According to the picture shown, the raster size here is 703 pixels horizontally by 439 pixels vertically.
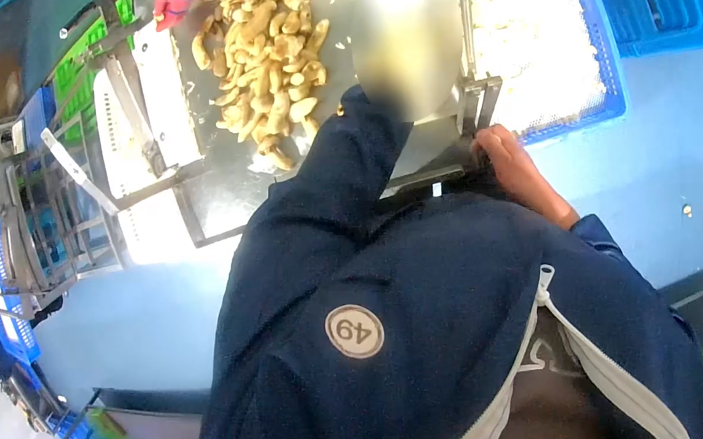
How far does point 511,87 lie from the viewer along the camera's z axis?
69.2cm

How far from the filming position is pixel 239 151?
650 mm

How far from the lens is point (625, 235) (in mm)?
1306

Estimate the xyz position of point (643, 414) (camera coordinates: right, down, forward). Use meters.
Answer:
(0.125, 0.093, 0.103)

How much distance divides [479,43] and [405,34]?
0.916 ft

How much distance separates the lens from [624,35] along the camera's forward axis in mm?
823

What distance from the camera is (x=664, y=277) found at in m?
1.240

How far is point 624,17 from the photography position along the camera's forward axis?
0.768m

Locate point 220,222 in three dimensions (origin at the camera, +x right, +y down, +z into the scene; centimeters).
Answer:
(-26.7, 0.7, 68.8)

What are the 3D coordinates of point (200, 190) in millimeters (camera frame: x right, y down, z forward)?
(-305, -56, 670)

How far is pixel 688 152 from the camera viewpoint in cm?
101.3

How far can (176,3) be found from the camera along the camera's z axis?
489mm

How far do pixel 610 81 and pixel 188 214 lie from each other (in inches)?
38.50

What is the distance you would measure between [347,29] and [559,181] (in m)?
1.175

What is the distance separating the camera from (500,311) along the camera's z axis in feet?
0.573
